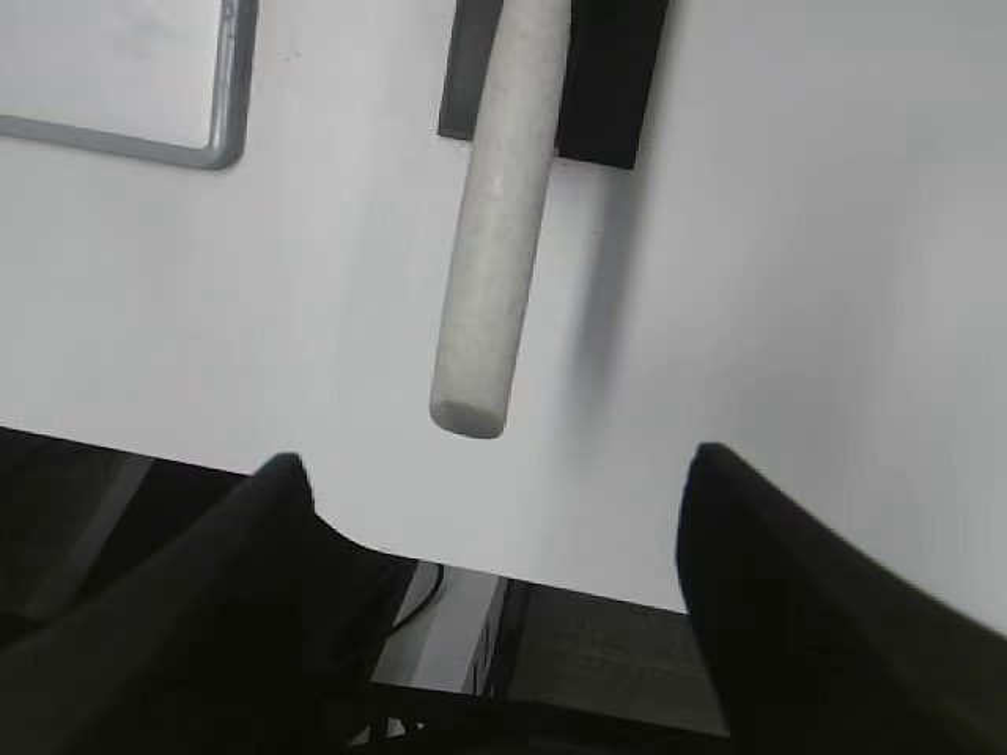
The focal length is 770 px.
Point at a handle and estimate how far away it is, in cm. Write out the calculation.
Pixel: (523, 93)
Opposite edges: (462, 208), (539, 222)
Span in pixels = √((539 - 462)² + (222 - 208)²) = 78 px
Physical span ≈ 1.7 cm
Distance = focal length × physical span / span in pixels = 770 × 1.7 / 78 = 16.8 cm
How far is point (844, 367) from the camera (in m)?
0.318
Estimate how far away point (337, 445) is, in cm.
34.0
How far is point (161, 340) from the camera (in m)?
0.333
